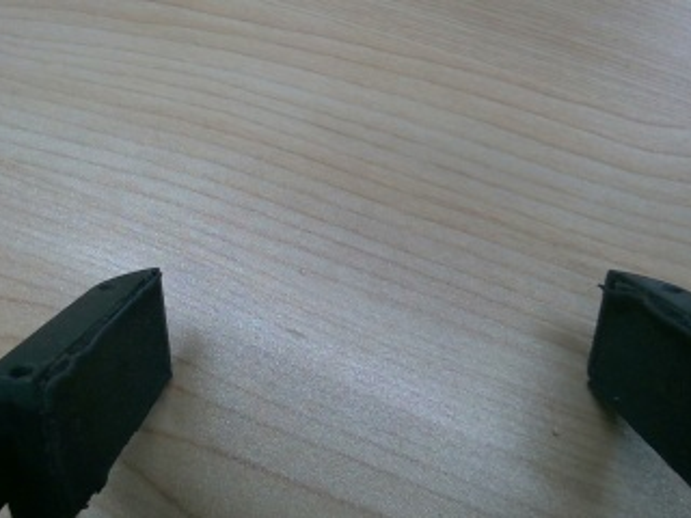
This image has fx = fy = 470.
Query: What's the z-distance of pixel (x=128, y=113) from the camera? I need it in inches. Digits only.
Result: 5.2
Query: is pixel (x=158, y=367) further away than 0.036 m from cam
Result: Yes
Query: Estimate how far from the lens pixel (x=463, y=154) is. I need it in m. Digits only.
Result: 0.126
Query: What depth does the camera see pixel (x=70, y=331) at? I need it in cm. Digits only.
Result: 6.3
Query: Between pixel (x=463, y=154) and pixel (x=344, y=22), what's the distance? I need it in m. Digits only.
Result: 0.061
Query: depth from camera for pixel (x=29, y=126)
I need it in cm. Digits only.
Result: 12.8
